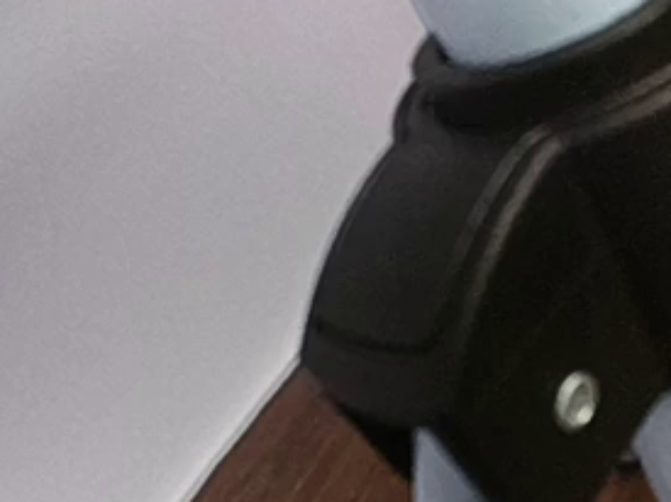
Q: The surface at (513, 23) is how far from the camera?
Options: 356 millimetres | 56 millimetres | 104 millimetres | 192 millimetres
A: 56 millimetres
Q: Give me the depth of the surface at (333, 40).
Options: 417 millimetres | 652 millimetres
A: 652 millimetres
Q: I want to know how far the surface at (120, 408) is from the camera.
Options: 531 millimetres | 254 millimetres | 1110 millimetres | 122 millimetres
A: 531 millimetres
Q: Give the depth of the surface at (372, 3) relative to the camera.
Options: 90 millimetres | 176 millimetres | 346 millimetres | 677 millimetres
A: 677 millimetres
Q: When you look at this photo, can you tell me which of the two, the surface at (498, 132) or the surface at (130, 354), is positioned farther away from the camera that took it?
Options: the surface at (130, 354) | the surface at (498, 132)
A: the surface at (130, 354)
